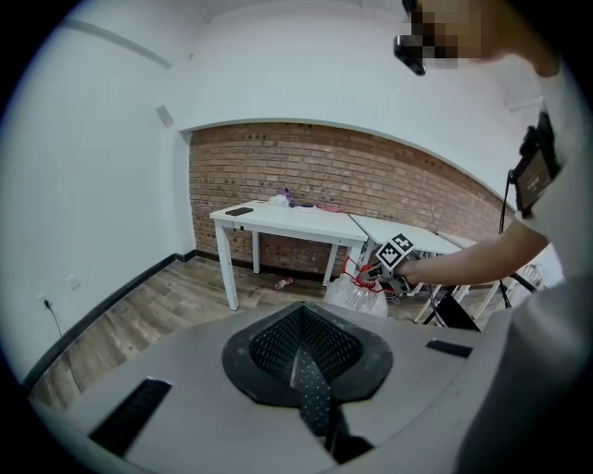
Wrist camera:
What's the depth of point (x=396, y=264) in this frame? Round it. Tell me briefly.
=> The camera is 13 inches from point (x=396, y=264).
What distance is point (x=190, y=268) from the camera at? Round it. Tell me briefly.
=> About 50 inches.
what depth is point (x=251, y=203) at
Round it. Tell me briefly.
=> Roughly 41 inches.
Camera-to-point (x=271, y=178) range? Round it. Tell me briefly.
=> 44 inches or so.
